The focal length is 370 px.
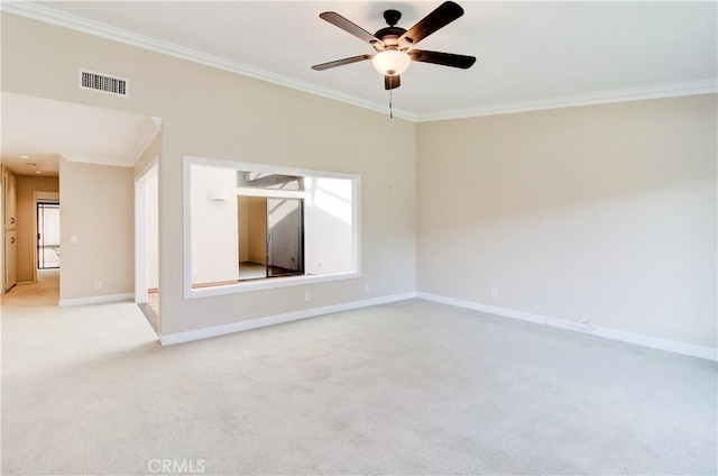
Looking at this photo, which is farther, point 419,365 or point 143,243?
point 143,243

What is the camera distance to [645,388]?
3.05 metres

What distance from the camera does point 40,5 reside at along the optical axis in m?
3.01

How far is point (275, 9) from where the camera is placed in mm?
3000

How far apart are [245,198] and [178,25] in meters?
9.12

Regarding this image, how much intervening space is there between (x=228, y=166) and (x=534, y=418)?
3857mm

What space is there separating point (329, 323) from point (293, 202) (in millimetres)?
4493

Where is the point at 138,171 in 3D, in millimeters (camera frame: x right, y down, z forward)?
(-3498, -1059, 5816)

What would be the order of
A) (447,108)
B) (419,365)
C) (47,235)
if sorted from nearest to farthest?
(419,365) < (447,108) < (47,235)

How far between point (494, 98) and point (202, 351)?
477 cm

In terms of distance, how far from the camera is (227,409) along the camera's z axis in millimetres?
2627

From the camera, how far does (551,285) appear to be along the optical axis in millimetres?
4914

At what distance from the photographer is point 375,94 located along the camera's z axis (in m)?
5.19

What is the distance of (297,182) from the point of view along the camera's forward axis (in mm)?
8508

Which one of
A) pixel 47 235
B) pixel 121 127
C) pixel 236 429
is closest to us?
pixel 236 429

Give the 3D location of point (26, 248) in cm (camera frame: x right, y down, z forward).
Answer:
(-750, 24, 827)

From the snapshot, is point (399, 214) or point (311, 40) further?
point (399, 214)

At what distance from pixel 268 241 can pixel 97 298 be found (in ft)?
11.9

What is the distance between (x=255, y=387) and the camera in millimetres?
2959

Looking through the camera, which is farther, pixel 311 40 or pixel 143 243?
pixel 143 243

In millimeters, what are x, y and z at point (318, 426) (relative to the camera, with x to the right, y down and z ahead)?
(-270, 1240, 2418)

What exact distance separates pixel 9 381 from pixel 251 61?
3.74 m

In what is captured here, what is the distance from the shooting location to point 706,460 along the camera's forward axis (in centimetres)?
212
